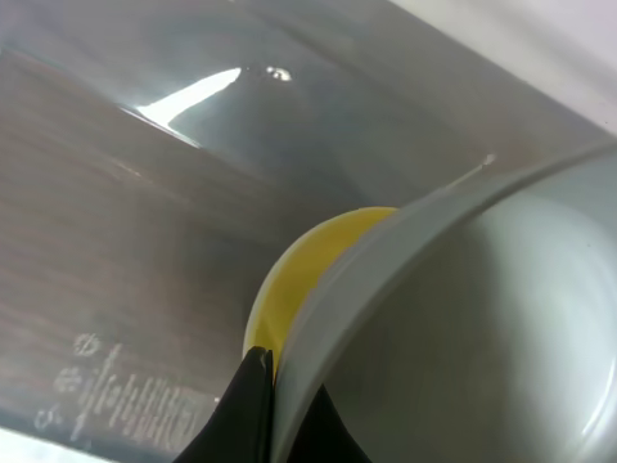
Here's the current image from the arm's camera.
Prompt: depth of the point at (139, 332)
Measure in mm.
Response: 178

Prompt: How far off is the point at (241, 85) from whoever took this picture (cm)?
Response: 22.3

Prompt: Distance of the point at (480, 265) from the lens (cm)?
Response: 13.3

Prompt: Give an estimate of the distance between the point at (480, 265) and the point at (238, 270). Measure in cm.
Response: 11.1

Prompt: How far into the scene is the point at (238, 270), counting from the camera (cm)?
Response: 20.1

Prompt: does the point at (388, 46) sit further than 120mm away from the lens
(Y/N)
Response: Y

